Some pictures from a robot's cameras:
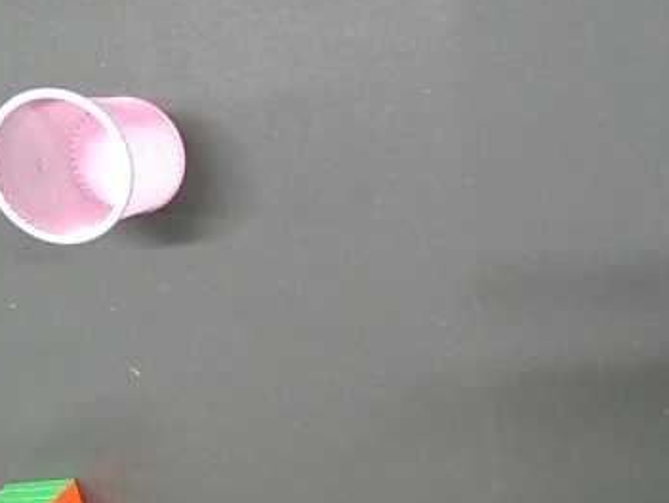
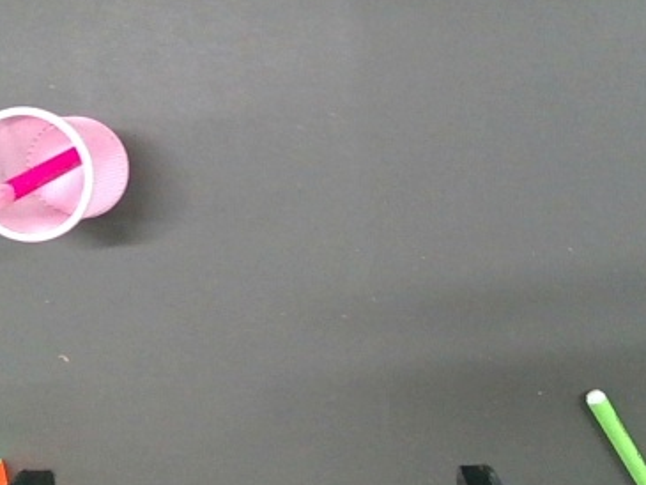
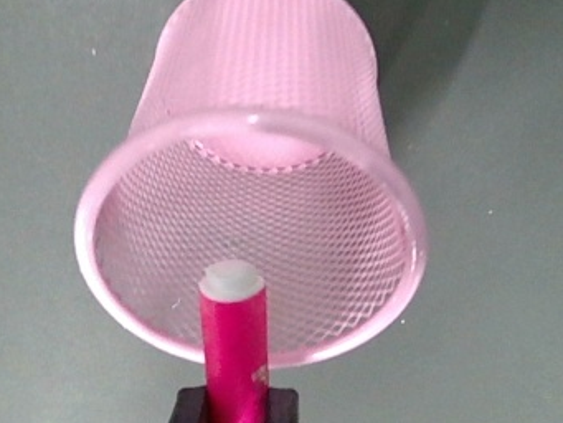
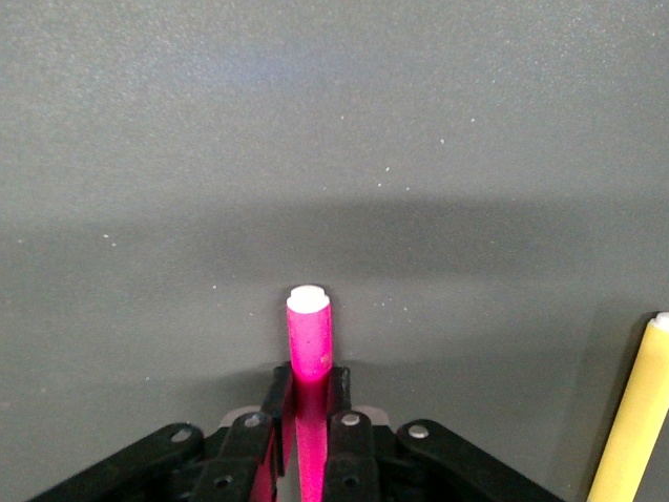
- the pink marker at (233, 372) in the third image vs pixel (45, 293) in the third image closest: pink marker at (233, 372) in the third image
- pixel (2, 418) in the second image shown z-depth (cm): 58
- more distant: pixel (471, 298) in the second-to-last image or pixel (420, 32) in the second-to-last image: pixel (471, 298) in the second-to-last image
